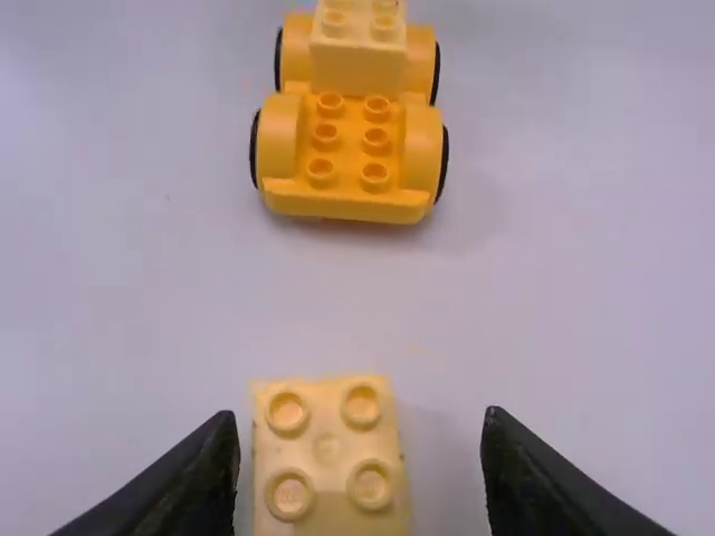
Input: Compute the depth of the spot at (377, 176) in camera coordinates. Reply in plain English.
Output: Roughly 5.4 inches.
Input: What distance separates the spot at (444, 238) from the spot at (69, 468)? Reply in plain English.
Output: It's about 5.0 inches.
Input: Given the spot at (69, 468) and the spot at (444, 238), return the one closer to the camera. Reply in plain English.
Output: The spot at (69, 468) is the nearer one.
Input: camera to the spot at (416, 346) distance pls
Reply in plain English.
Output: About 5.1 inches from the camera.
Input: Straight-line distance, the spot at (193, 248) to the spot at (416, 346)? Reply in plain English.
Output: That's roughly 3.1 inches.
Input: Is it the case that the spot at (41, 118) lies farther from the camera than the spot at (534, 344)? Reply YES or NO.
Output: YES
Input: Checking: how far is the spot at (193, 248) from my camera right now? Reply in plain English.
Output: Its depth is about 5.7 inches.
